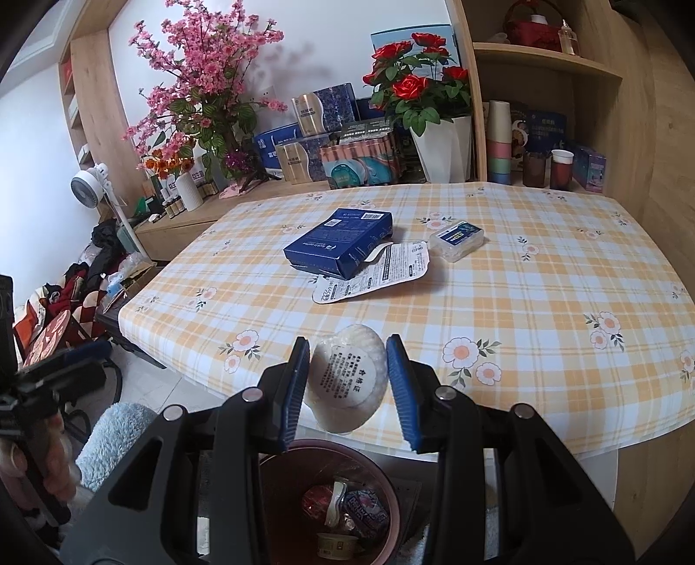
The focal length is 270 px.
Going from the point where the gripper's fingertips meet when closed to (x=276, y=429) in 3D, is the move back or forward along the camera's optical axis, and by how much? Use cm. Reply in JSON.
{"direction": "back", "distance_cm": 6.0}

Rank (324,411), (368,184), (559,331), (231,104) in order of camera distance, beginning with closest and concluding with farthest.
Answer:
1. (324,411)
2. (559,331)
3. (368,184)
4. (231,104)

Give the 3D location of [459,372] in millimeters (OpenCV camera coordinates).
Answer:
(110, 93, 238)

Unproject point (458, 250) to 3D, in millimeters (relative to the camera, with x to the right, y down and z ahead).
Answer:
(157, -40, 360)

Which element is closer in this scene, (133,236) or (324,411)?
(324,411)

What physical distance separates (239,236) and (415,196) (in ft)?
1.435

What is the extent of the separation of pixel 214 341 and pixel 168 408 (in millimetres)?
318

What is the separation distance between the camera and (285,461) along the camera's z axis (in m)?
0.364

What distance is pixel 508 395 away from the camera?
7.96 inches

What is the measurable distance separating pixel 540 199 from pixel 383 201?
0.371 m

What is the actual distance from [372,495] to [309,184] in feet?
3.120

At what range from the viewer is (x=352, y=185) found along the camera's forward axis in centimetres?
72.4

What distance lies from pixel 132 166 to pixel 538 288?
2.370 metres

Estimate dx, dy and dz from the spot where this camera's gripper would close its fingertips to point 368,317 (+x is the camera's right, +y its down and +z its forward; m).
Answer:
(0.023, 0.011, 0.195)

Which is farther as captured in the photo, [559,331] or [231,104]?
[231,104]

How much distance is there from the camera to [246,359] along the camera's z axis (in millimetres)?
308

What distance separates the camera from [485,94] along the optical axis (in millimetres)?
655

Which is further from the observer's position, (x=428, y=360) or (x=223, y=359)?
(x=223, y=359)

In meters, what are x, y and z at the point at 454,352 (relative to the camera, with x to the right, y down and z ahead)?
(0.110, 0.077, 0.257)

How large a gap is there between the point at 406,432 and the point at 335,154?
2.367 ft

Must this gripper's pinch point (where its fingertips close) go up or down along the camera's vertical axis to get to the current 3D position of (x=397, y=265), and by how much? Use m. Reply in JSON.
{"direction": "up", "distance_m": 0.053}

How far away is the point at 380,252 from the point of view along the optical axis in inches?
15.23

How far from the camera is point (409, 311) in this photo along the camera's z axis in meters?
0.317

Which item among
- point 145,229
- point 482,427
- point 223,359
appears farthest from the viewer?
point 145,229

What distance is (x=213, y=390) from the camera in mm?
308

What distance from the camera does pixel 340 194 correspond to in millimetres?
682

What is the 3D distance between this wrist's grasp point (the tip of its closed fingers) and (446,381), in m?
0.154
